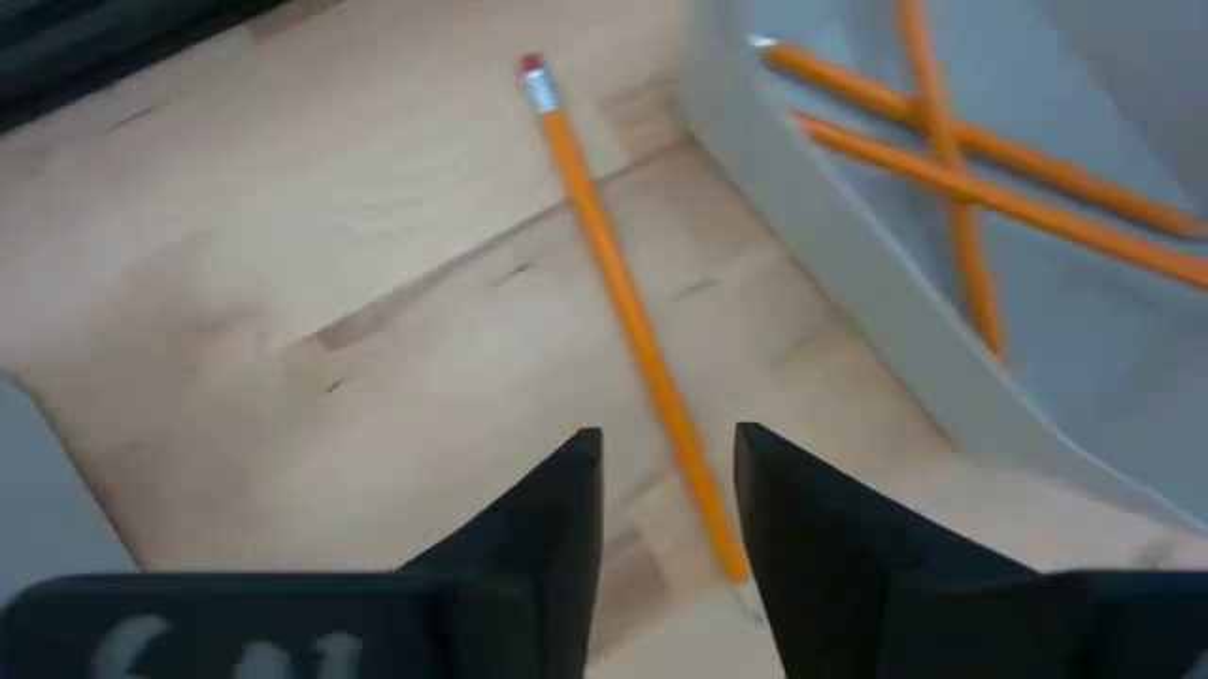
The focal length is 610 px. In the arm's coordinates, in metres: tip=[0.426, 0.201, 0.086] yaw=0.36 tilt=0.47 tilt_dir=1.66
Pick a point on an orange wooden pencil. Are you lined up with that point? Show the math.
Orange wooden pencil: pixel (538, 83)
Where the gripper would land: (609, 434)
Offset right in the picture ~ -0.022 m
Offset up in the picture ~ 0.109 m
Picture right, in the arm's axes = (cos(yaw), sin(yaw)) = (cos(0.36), sin(0.36)) = (0.936, 0.352)
Picture up, in the arm's axes = (-sin(yaw), cos(yaw)) = (-0.352, 0.936)
Move = offset right * picture right + offset up * picture up = -0.022 * (0.936, 0.352) + 0.109 * (-0.352, 0.936) = (-0.059, 0.094) m
Goal = tip + move = (0.426, 0.201) + (-0.059, 0.094) = (0.367, 0.295) m
Distance to move = sqrt((-0.059)**2 + 0.094**2) = 0.111 m
Lined up (within 0.02 m)? 0.111 >= 0.02, so no
